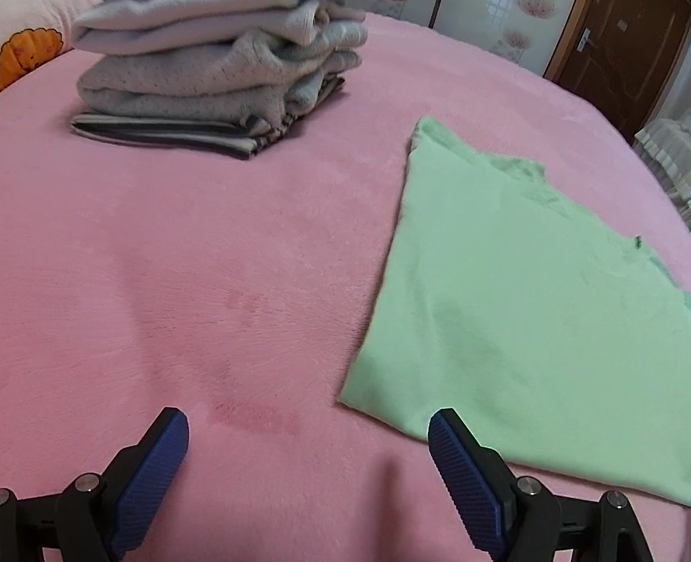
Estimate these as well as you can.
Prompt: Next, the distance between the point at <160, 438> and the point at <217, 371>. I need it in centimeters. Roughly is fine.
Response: 6 centimeters

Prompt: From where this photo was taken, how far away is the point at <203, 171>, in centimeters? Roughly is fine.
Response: 23 centimeters

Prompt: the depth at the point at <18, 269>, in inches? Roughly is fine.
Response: 6 inches

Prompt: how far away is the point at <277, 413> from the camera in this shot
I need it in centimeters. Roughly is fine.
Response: 14 centimeters

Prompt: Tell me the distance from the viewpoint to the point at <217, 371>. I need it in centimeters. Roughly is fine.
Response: 14 centimeters

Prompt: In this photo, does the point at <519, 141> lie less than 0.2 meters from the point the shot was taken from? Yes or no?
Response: no

